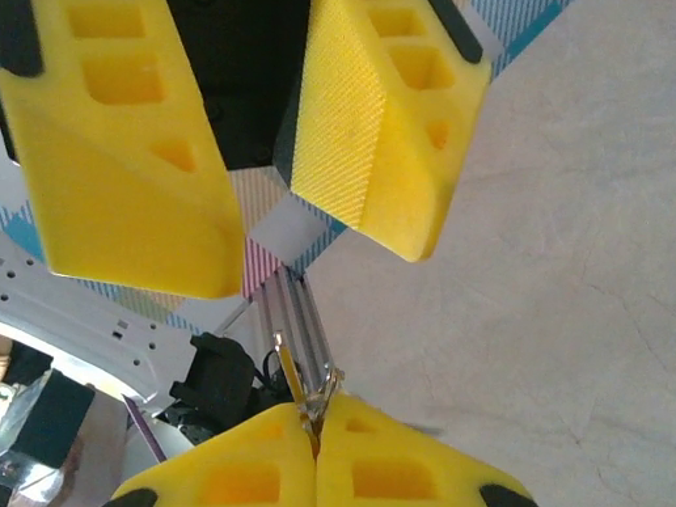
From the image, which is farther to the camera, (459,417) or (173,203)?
(459,417)

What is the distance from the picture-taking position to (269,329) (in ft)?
2.272

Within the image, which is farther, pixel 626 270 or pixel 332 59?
pixel 626 270

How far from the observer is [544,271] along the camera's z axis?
42.3 cm

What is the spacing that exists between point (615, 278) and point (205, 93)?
1.119ft

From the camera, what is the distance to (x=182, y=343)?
1.449 feet

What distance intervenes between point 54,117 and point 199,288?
30 millimetres

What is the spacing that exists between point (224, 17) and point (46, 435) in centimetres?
76.4

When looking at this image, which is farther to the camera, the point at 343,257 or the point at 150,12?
the point at 343,257

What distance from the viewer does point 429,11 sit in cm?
9.9

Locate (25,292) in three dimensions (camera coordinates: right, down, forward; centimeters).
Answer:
(-23.8, 3.0, 37.7)

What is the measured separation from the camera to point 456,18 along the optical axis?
0.329 feet

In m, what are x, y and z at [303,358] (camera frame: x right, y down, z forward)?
(-0.041, 0.120, 0.593)

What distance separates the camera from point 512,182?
0.516 metres

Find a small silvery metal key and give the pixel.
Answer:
[328, 388]

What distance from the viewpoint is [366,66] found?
0.289 feet

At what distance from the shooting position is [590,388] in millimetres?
342

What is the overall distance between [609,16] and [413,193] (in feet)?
1.989
